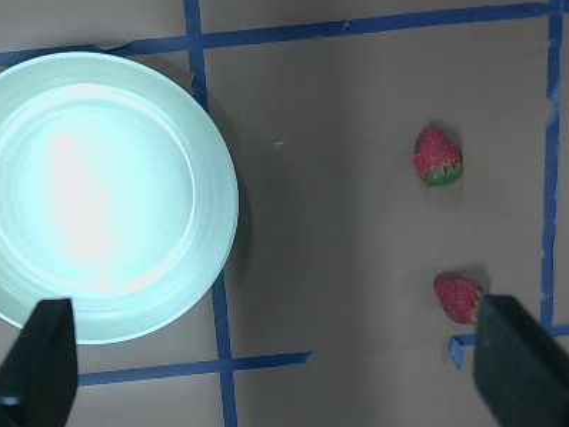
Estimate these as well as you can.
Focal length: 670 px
1. Which of the image's two halves, left or right, should you print if you want the plate at pixel 86,177 in the print?
Left
2. To centre the strawberry at pixel 438,156 in the frame, would a left or right pan of the camera help?
Right
